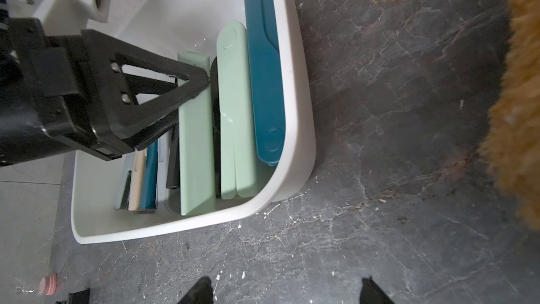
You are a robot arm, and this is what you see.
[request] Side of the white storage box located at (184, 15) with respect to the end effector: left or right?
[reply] left
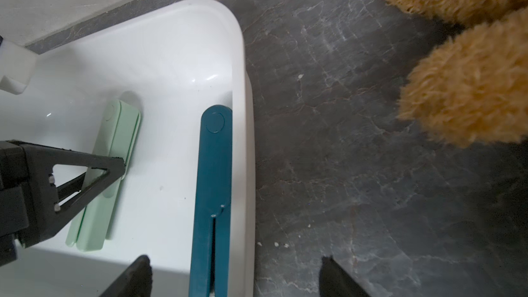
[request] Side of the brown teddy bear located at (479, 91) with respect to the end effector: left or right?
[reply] right
